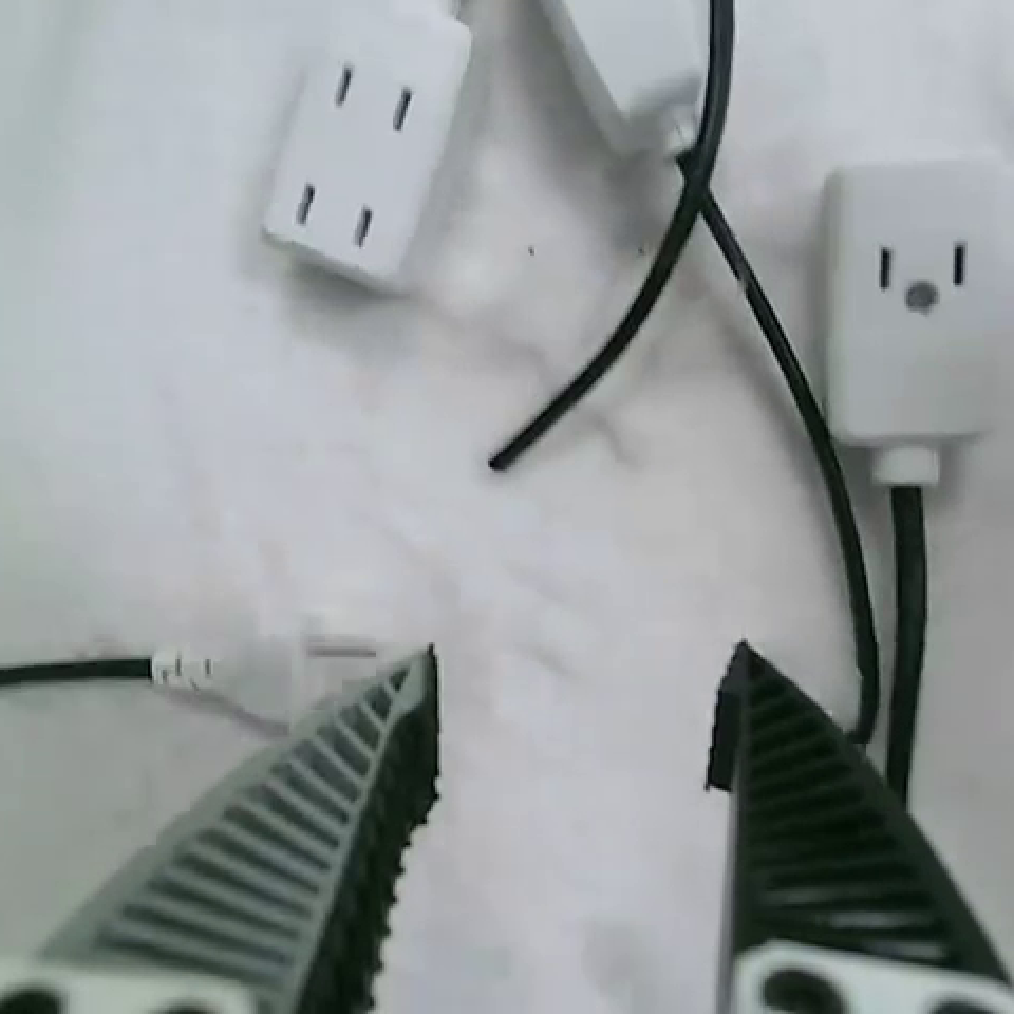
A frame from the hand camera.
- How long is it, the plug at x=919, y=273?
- 55 millimeters
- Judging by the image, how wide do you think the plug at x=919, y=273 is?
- 29 millimeters
